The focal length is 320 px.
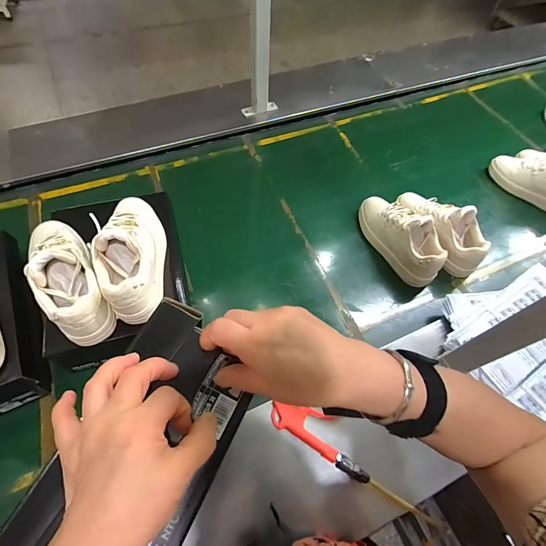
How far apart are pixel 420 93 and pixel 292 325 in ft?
4.143

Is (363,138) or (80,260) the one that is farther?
(363,138)

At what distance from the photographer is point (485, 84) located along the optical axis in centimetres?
117.5

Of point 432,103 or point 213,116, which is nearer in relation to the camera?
point 213,116

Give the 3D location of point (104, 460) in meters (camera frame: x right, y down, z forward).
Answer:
(-0.104, 0.116, 0.195)

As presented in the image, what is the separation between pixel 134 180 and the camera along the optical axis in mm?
869

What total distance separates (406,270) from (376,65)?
85.4 centimetres

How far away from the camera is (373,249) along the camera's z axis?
0.793m

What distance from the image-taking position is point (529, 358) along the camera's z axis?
60.7cm

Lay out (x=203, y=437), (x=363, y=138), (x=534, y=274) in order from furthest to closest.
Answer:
(x=363, y=138)
(x=534, y=274)
(x=203, y=437)

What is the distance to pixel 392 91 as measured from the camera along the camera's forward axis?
3.721 feet

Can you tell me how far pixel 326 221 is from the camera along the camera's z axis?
851mm

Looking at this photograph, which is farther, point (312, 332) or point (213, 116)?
point (213, 116)

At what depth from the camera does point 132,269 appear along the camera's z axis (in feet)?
1.711

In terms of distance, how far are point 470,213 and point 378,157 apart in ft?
1.167

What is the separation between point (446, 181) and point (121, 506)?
3.450ft

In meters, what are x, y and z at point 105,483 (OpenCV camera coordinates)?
(-0.100, 0.126, 0.188)

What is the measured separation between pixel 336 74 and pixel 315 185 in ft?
1.655

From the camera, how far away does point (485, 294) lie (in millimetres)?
695

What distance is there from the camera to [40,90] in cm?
212.1

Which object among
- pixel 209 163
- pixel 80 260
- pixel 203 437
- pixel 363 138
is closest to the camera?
pixel 203 437

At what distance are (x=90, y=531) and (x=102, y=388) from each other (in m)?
0.084

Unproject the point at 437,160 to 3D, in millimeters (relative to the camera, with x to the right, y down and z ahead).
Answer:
(490, -335, 976)
